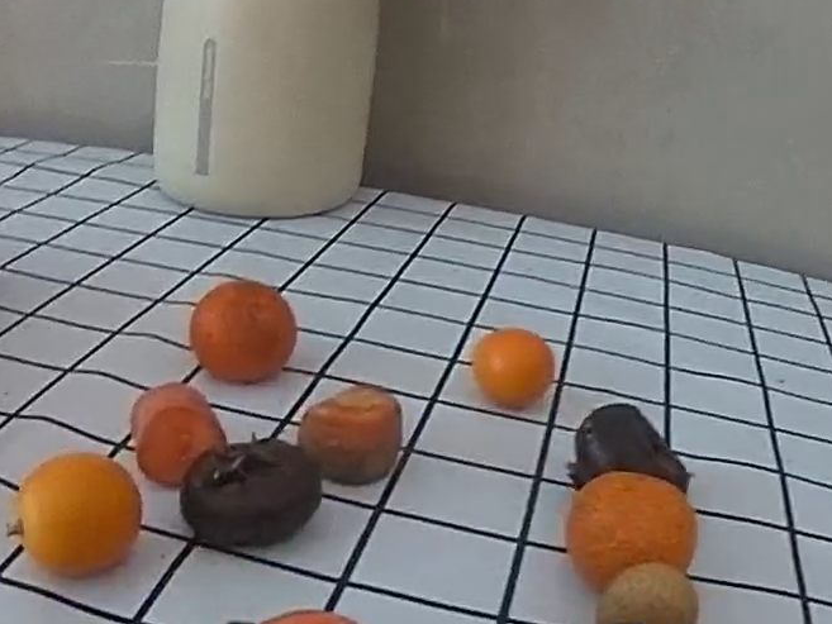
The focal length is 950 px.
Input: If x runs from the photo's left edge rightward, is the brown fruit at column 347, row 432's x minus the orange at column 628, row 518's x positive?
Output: no
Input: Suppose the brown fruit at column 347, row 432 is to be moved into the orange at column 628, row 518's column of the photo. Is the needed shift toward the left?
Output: no
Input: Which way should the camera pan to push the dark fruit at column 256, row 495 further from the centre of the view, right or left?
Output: right
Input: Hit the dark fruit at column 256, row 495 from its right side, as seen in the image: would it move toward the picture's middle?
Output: no
